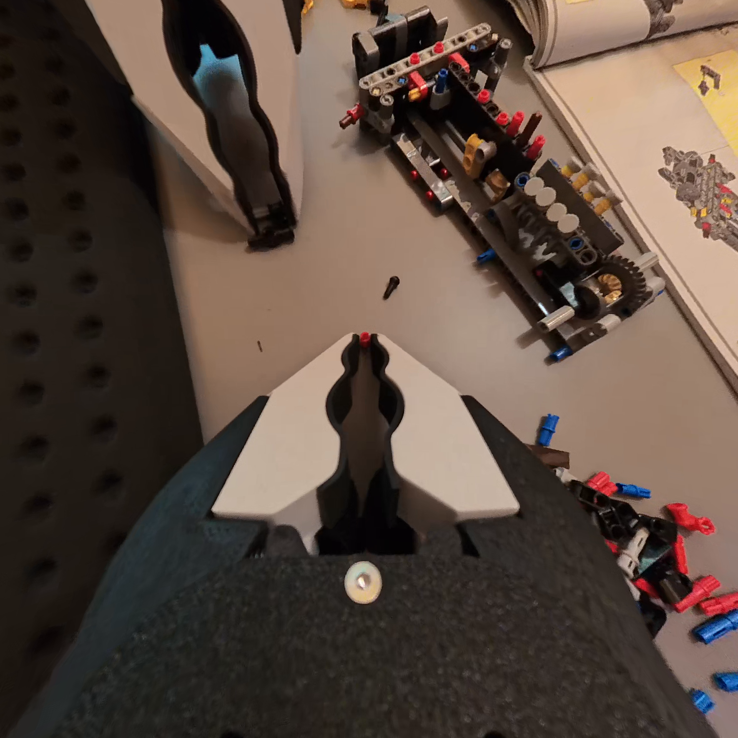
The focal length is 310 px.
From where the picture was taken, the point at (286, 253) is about 16.6 cm away.
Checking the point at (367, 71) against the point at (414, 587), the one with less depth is the point at (414, 587).
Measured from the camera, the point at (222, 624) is 4.5 cm away.
